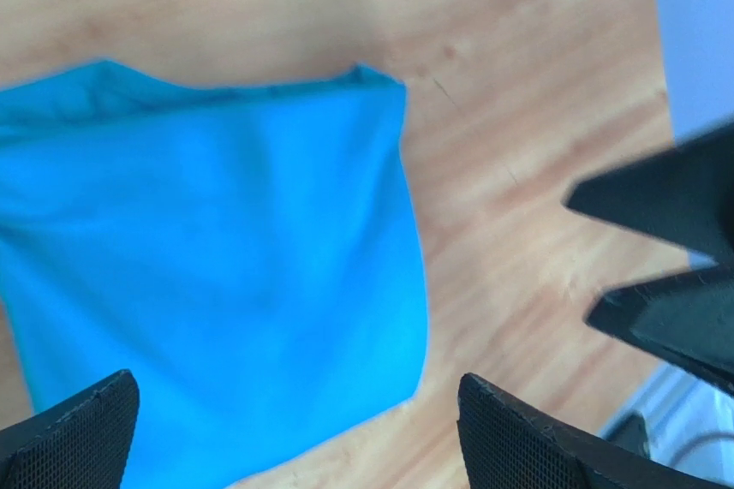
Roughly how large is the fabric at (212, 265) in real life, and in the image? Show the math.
Actual size ≈ 20.0 cm
Opposite edges: (156, 80), (273, 465)
Size in pixels = √((273 - 156)² + (465 - 80)²) = 402 px
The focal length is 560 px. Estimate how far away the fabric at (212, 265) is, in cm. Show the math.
Depth = focal length · actual size / size in pixels = 560 · 20.0 / 402 = 27.9 cm
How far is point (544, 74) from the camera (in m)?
0.415
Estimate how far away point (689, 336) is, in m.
0.150
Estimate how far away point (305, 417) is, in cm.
30.4
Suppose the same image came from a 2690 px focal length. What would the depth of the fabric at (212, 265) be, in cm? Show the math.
Depth = focal length · actual size / size in pixels = 2690 · 20.0 / 402 = 133.8 cm
